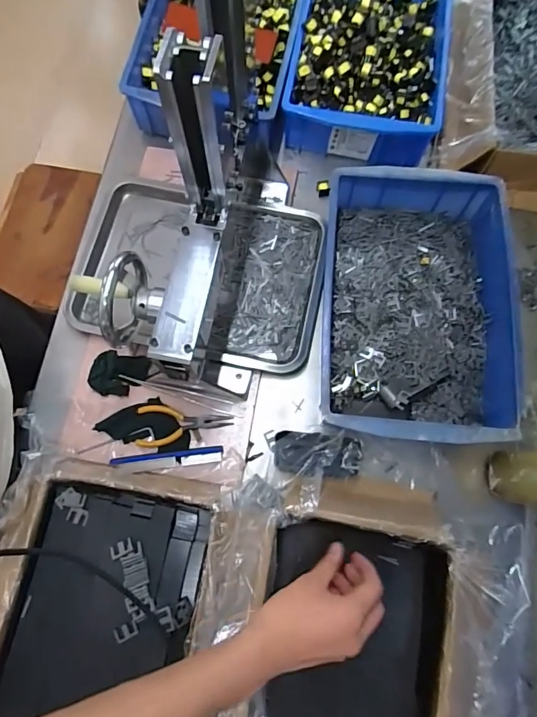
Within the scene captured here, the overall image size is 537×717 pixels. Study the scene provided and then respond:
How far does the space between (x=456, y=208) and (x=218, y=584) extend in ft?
1.976

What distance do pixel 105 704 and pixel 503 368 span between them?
21.82 inches

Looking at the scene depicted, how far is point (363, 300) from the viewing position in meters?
0.585

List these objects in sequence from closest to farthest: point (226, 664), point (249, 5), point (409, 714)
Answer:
1. point (226, 664)
2. point (409, 714)
3. point (249, 5)

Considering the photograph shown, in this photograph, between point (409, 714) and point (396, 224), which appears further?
point (396, 224)

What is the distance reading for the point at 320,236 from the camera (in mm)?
651

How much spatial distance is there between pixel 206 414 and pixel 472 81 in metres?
0.646

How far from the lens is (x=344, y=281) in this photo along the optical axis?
596 millimetres

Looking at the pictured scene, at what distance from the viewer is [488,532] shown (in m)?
0.474

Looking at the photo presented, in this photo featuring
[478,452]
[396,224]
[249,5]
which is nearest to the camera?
[478,452]

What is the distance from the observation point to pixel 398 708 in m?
0.489

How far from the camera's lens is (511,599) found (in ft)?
1.406

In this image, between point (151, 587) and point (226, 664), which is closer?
point (226, 664)

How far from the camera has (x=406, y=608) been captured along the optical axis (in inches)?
20.41

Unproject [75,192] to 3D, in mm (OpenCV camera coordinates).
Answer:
(-404, -347, 903)

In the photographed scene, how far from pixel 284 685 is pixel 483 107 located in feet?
2.749

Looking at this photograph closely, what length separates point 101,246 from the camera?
67.4 centimetres

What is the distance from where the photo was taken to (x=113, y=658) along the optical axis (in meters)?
0.485

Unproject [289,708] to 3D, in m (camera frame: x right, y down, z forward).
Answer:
(0.025, 0.410, 0.507)

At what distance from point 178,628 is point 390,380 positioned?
14.97 inches

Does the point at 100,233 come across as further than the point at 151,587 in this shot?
Yes

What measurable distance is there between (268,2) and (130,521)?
2.704 feet

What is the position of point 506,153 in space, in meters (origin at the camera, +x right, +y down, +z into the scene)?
(0.347, -0.298, 0.630)
